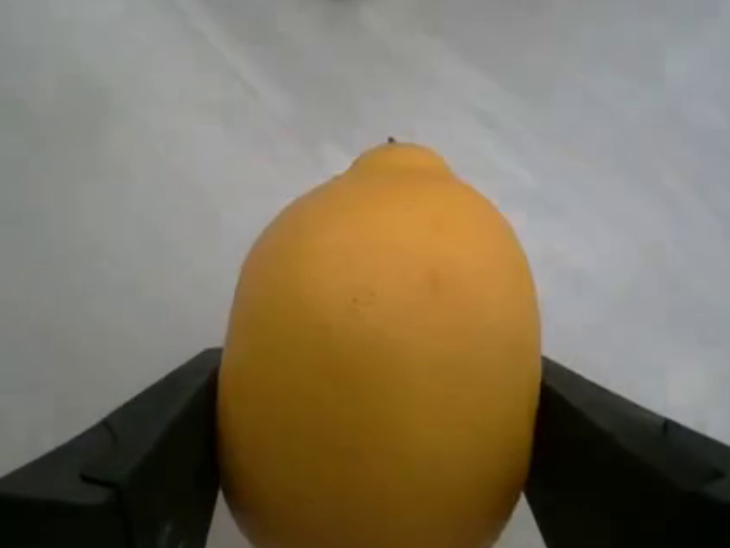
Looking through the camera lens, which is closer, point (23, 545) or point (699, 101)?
point (23, 545)

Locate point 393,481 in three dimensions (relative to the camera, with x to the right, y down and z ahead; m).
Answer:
(0.004, 0.028, 0.075)

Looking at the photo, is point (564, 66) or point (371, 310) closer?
point (371, 310)

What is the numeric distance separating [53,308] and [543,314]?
0.15m

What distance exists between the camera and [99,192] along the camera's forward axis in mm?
179

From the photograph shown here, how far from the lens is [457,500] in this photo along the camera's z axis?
0.08 m

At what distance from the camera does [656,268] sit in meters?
0.18

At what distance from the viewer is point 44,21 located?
18.9 centimetres

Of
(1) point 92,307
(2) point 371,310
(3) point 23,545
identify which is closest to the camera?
(3) point 23,545

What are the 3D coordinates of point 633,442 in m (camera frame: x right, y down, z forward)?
(0.032, 0.020, 0.071)

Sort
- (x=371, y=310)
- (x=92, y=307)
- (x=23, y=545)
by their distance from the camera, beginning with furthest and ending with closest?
(x=92, y=307), (x=371, y=310), (x=23, y=545)

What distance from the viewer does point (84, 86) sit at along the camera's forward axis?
18.6 cm

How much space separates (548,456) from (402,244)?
0.04 m

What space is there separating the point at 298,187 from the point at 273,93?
1.35 inches

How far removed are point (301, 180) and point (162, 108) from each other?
0.179ft

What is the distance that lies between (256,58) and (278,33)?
1.2 cm

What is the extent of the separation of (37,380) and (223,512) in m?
0.07

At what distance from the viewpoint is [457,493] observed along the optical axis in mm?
78

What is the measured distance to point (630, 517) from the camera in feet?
0.23

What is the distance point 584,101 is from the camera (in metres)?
0.19

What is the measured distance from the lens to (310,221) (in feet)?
0.28

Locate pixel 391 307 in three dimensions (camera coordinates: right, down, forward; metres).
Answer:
(0.003, 0.004, 0.076)

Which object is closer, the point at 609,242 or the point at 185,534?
the point at 185,534
